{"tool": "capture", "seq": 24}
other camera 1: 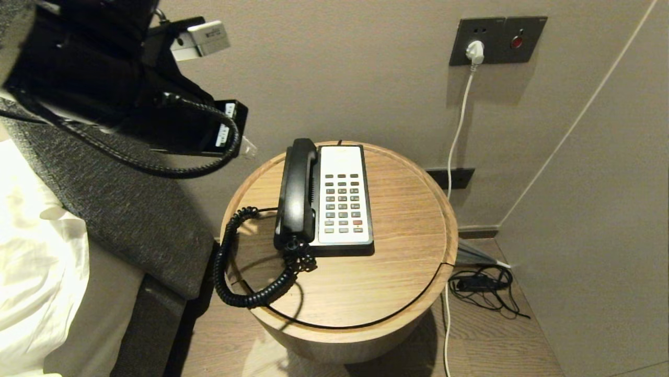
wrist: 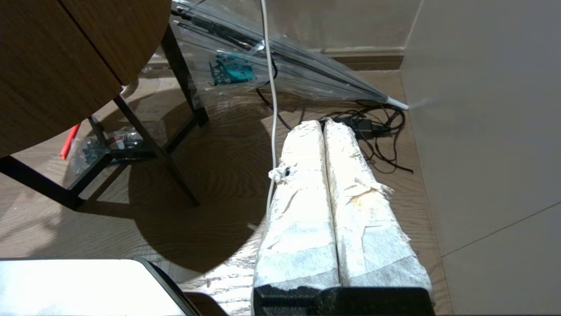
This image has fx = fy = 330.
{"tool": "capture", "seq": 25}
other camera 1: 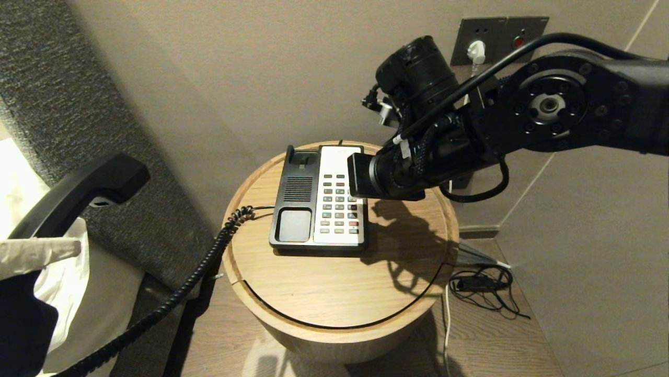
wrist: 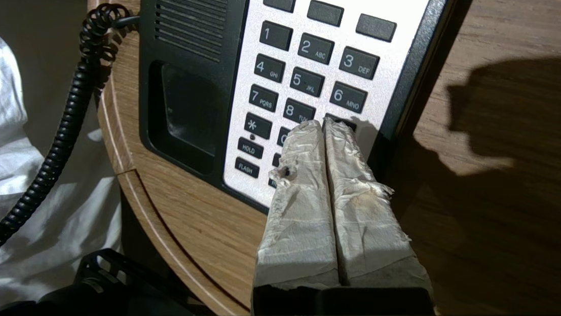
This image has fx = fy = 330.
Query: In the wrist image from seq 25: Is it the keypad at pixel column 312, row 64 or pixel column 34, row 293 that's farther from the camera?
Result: pixel column 34, row 293
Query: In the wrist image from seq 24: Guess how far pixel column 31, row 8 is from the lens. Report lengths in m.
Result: 0.247 m
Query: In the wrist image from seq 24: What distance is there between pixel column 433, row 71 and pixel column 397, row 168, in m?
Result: 0.249 m
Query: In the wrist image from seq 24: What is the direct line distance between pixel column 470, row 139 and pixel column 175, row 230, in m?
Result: 0.624 m
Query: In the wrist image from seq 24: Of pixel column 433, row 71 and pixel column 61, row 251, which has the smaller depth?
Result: pixel column 433, row 71
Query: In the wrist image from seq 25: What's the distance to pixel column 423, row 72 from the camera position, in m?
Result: 0.122 m
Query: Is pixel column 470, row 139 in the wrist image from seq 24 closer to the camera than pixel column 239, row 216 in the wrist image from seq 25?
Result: no
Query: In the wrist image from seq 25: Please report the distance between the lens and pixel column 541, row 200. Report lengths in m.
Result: 0.141 m
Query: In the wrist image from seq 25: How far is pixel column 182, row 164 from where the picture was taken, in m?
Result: 0.196 m
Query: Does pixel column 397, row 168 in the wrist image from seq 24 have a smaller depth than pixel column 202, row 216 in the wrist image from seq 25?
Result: no
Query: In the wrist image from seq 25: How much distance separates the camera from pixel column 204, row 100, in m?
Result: 0.178 m
